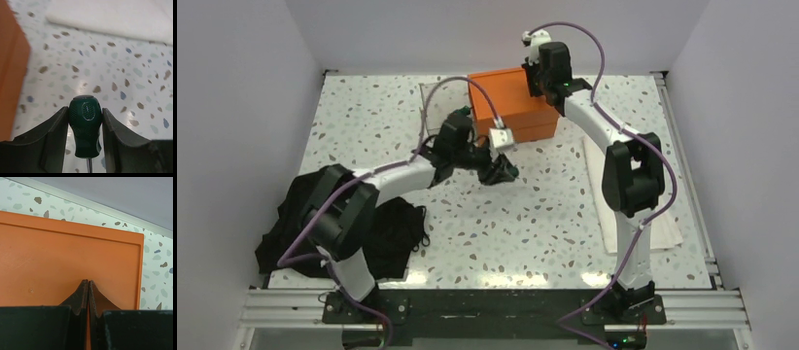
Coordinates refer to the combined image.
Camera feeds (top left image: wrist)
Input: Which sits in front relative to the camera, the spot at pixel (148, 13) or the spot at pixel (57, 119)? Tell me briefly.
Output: Looks like the spot at pixel (57, 119).
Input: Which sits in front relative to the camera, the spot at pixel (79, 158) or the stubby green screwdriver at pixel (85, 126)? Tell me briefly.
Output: Looks like the stubby green screwdriver at pixel (85, 126).
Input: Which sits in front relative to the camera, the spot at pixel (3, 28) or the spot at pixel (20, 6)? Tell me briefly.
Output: Looks like the spot at pixel (3, 28).
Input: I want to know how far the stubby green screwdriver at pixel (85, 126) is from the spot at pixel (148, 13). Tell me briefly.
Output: Straight line: 38.3 cm.
